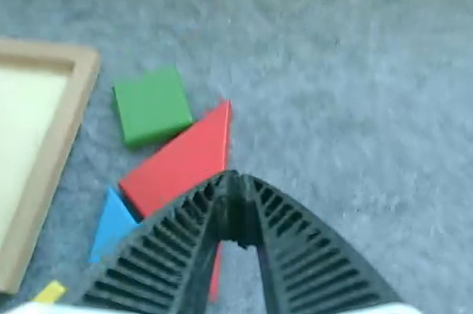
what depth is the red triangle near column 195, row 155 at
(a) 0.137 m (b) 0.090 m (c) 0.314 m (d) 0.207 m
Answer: (d)
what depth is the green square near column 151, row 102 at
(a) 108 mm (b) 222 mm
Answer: (b)
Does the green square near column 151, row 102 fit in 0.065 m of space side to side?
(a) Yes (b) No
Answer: (a)
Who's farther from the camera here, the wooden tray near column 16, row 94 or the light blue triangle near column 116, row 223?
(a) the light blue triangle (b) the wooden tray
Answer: (b)
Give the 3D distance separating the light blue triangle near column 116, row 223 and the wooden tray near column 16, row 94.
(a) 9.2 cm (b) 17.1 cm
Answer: (a)
